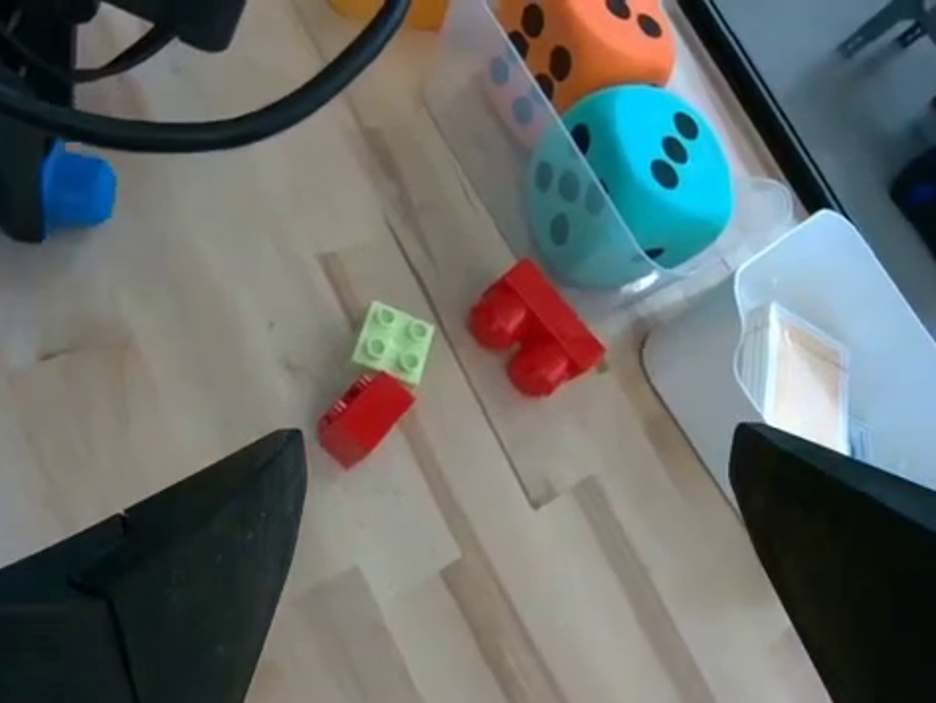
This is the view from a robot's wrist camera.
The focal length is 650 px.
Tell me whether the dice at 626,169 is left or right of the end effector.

right

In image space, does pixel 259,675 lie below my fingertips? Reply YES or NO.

YES

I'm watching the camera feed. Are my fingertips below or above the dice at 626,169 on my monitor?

below

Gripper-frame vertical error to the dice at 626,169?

up by 0.030 m

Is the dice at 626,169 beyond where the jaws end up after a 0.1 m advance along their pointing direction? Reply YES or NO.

YES

